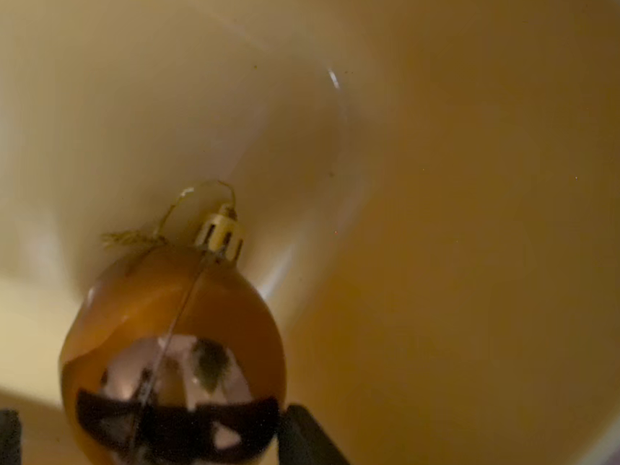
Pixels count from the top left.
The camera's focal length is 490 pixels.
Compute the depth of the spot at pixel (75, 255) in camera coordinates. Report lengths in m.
0.11 m.
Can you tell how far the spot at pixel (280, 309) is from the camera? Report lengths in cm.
15 cm.
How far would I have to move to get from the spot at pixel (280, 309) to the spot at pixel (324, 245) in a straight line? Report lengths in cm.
2 cm.
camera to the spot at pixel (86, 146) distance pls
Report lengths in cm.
10 cm.
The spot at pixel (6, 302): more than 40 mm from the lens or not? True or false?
True.
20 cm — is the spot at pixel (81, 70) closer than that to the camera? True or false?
True.
